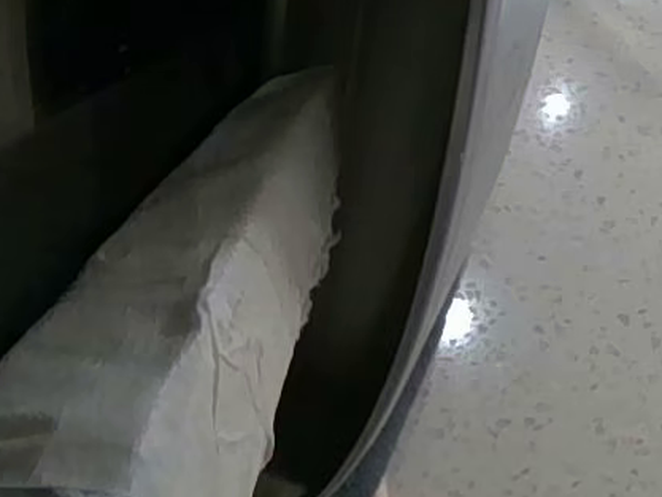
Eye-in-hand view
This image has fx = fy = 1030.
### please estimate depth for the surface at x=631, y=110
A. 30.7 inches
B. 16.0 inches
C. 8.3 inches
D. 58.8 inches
B

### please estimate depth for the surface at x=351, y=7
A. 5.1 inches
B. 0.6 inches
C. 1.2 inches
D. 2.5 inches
A

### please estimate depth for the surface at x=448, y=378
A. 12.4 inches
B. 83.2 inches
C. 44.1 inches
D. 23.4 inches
A

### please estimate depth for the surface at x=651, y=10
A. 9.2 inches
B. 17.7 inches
B

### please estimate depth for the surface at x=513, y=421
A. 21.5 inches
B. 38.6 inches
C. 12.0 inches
C

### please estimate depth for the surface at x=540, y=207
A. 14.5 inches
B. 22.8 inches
A

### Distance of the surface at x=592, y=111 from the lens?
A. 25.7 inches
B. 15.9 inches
B

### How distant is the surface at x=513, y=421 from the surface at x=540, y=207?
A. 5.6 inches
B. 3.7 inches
B

